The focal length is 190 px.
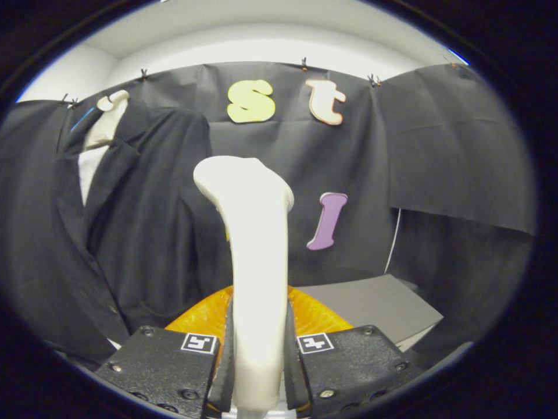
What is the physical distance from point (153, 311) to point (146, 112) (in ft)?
1.41

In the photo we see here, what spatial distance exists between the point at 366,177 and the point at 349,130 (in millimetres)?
266

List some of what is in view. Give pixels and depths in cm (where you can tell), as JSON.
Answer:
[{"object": "thin white cable", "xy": [394, 238]}, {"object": "grey flat board", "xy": [379, 308], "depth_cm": 36.1}, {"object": "white shirt", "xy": [89, 171]}, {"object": "dark jacket", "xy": [134, 233], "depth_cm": 22.4}, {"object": "garment steamer", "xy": [257, 256], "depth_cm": 11.5}, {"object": "black cloth wall", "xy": [443, 151]}]

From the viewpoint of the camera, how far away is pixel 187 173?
263 millimetres

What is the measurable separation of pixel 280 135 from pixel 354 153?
1.142ft

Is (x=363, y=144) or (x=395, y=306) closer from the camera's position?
(x=395, y=306)

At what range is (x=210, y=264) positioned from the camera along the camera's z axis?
0.30 m

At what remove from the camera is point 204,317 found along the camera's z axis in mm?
84

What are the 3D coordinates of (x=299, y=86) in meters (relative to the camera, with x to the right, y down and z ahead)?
(0.110, -0.651, 0.679)

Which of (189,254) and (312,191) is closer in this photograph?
(189,254)

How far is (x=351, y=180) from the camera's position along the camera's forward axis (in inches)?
31.63

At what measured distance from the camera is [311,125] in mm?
703

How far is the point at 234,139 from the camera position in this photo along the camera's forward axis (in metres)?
0.68

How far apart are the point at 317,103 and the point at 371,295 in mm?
849

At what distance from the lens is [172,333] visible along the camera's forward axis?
57mm

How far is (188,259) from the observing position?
264mm

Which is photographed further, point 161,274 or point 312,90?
point 312,90

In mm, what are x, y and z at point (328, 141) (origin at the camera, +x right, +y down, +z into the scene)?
(215, -333, 733)
